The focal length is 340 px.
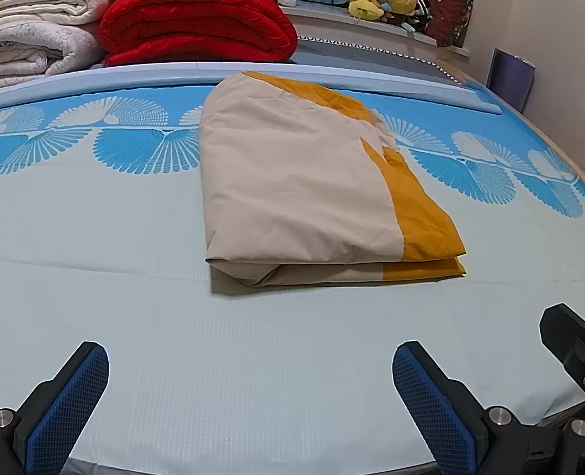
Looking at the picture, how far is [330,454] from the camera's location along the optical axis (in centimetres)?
22.9

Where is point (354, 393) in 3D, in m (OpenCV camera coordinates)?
(0.057, 0.135, 0.274)

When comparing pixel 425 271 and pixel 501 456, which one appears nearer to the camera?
pixel 501 456

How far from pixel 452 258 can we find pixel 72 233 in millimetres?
474

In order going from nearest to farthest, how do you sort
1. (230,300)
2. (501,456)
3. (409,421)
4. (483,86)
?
(501,456) → (409,421) → (230,300) → (483,86)

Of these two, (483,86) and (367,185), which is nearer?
(367,185)

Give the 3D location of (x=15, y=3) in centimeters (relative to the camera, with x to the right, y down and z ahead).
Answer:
(-79.4, -72.9, 57.5)

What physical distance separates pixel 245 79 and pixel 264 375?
439 mm

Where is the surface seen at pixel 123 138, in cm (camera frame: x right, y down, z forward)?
(-29.5, -18.0, 53.4)

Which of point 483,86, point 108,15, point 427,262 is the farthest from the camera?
point 483,86

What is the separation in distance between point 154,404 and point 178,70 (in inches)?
31.63

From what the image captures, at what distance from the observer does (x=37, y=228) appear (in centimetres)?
34.8

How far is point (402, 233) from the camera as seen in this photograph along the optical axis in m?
0.36

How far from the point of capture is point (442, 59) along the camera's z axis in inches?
55.45

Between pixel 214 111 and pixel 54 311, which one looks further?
pixel 214 111

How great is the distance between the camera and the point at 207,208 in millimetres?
348

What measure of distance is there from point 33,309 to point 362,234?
1.155 feet

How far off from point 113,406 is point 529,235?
2.145ft

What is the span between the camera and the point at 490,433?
6.7 centimetres

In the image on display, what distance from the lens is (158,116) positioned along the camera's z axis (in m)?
0.61

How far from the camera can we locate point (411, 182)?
0.42 meters

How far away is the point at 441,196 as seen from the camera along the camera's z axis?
0.54m

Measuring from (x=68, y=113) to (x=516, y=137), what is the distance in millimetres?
1241
